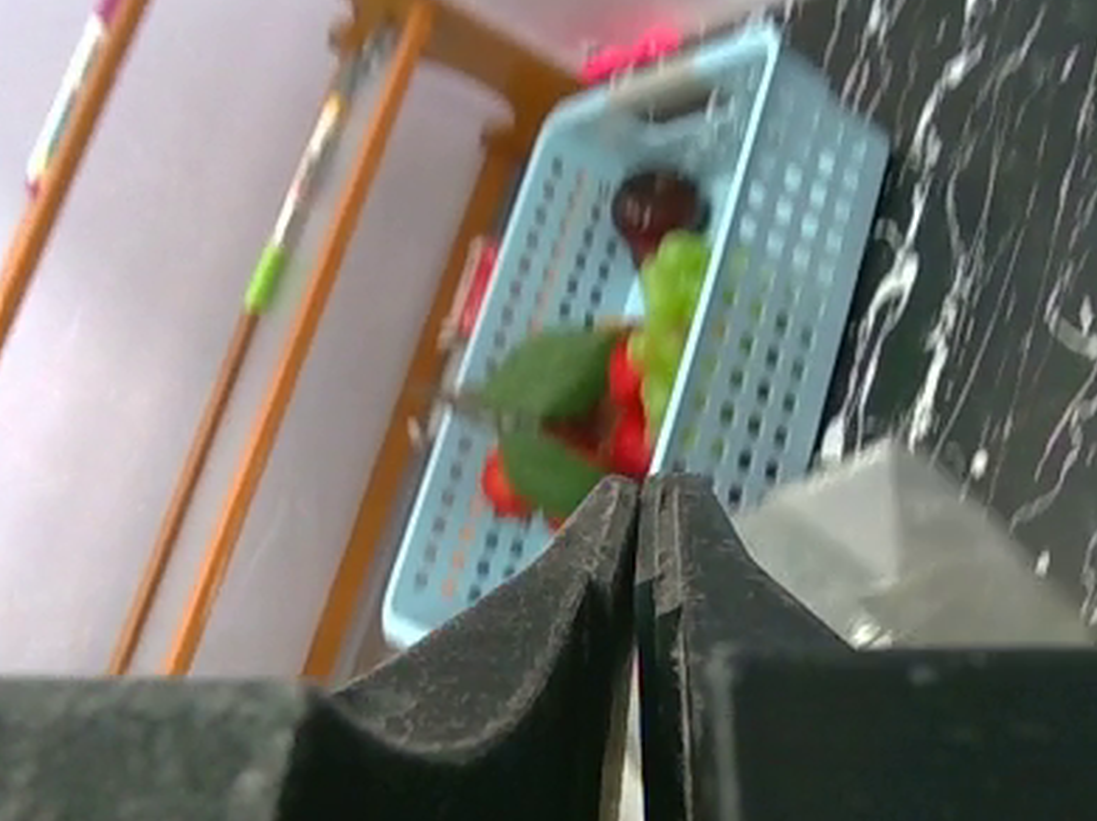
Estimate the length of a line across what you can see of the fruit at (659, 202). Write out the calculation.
Actual span ~ 4.9 cm
Edge pixels: (619, 230), (694, 180)
Apparent span = sqrt((694 - 619)**2 + (230 - 180)**2) = 90 px
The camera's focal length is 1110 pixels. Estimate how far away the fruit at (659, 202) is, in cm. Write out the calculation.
Distance = focal length * actual span / apparent span = 1110 * 4.9 / 90 = 60.4 cm
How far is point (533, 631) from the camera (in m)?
0.092
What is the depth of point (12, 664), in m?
0.687
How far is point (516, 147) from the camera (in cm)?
80.5
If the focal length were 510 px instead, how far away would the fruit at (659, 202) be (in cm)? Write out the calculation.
Distance = focal length * actual span / apparent span = 510 * 4.9 / 90 = 27.8 cm
